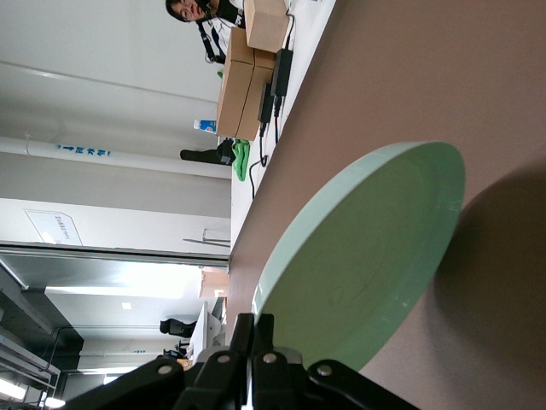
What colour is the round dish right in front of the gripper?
Pale green
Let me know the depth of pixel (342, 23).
Roughly 49.2 centimeters from the viewpoint.
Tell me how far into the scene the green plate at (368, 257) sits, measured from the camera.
The green plate at (368, 257) sits about 20.0 centimeters away.
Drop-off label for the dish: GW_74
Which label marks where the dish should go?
The dish should go to the spot labelled GW_74.
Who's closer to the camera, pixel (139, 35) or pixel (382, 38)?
Pixel (382, 38).
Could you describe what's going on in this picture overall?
The view is turned sideways and shows a pale green dish close to a black gripper, over a brown surface. Behind it is a white table with cardboard boxes, black adapters and cables, and a person is partly visible at the top edge. Further back there are pale walls and an indoor area with bright lights.
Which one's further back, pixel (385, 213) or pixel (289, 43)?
Looks like pixel (289, 43).
